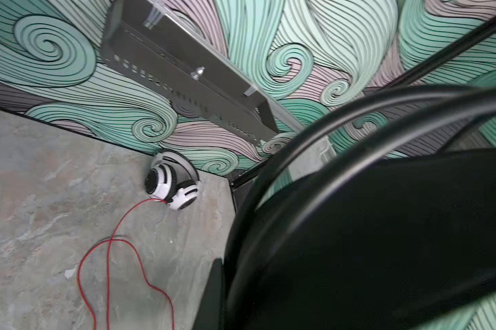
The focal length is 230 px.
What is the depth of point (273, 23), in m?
0.50
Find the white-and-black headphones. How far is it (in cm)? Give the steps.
Position in the image: (179, 195)
Edge pixels: (150, 166), (197, 194)
Size in pixels = sqrt((197 - 150)^2 + (194 - 166)^2) = 55 px
Real size: about 15.5 cm
Depth = focal length * real size / size in pixels = 230 * 15.5 / 55 = 64.8 cm
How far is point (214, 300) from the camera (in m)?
0.07
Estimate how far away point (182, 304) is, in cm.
58.2
